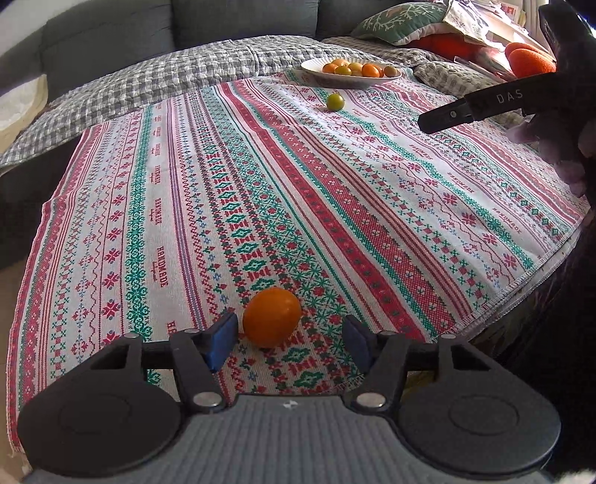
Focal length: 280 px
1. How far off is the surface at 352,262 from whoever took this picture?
approximately 7.6 in
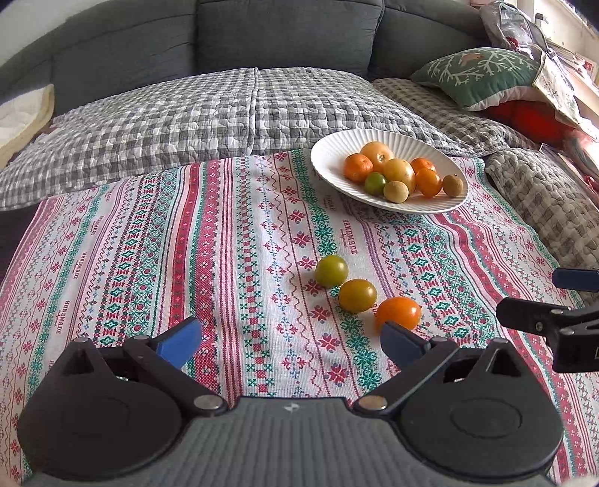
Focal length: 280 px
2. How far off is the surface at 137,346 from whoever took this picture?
approximately 3.2 in
